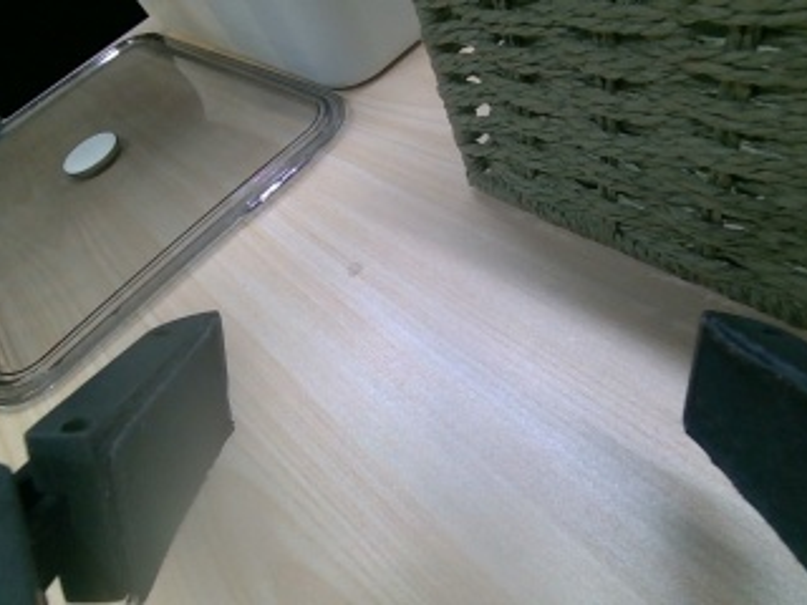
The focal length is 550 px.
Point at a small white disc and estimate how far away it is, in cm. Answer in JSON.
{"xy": [92, 157], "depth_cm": 32.1}
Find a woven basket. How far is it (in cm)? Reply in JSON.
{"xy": [709, 132], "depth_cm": 11.5}
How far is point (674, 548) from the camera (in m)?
0.115
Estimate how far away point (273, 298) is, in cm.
20.4
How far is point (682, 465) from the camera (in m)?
0.124
